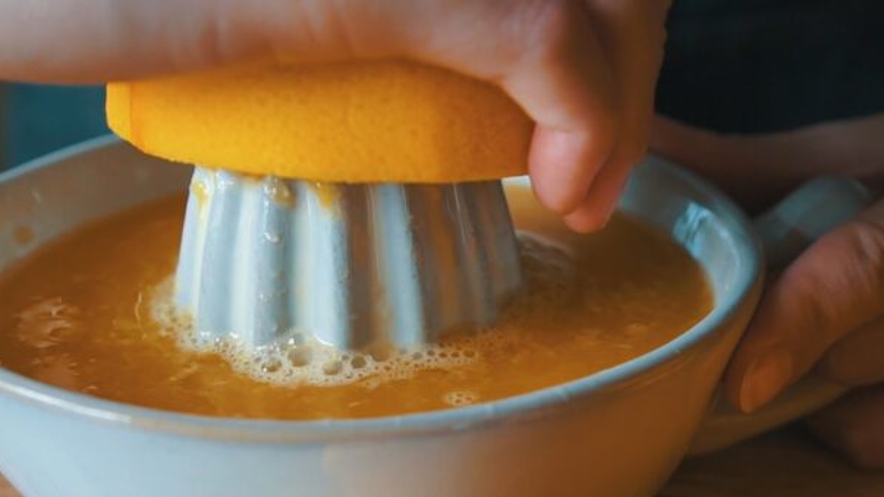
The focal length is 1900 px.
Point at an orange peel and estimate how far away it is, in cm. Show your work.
Position in the image: (327, 120)
Endpoints: (106, 112), (531, 129)
Span in the image = sqrt((531 - 106)^2 + (129 - 112)^2) = 425 px
Real span: about 7.8 cm
Depth = focal length * real span / span in the image = 1900 * 7.8 / 425 = 34.9 cm
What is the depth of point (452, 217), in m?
0.410
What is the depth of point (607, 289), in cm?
42.0
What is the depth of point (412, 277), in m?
0.399
